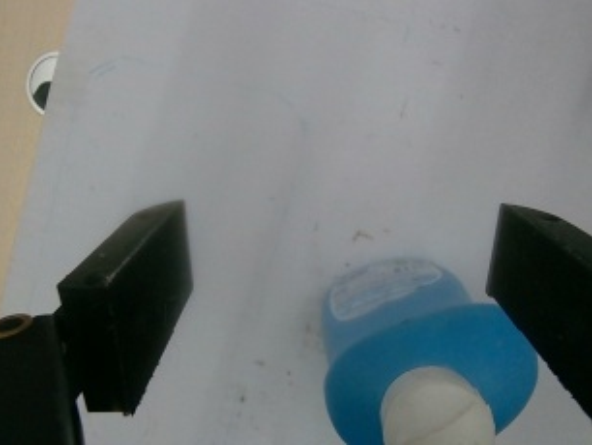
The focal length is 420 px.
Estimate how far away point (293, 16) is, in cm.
31.2
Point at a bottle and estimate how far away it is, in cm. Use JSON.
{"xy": [430, 384], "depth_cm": 12.7}
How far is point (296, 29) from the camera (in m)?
0.312
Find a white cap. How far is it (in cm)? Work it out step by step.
Location: (436, 413)
Edges: (382, 406), (488, 406)
Size in the image = 488 − 382 = 106 px
Real size ≈ 3.1 cm
Distance = focal length × real size / size in the image = 420 × 3.1 / 106 = 12.3 cm
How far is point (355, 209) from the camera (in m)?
0.311
